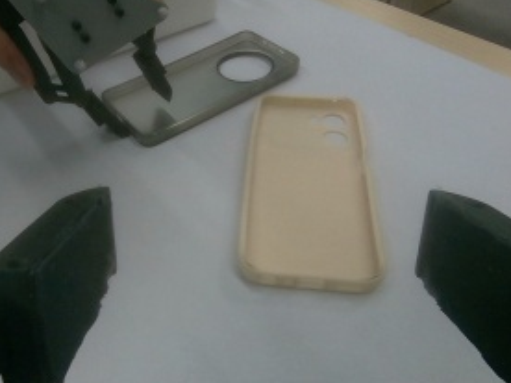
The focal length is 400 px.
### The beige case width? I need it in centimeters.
8.4

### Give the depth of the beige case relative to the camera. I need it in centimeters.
26.8

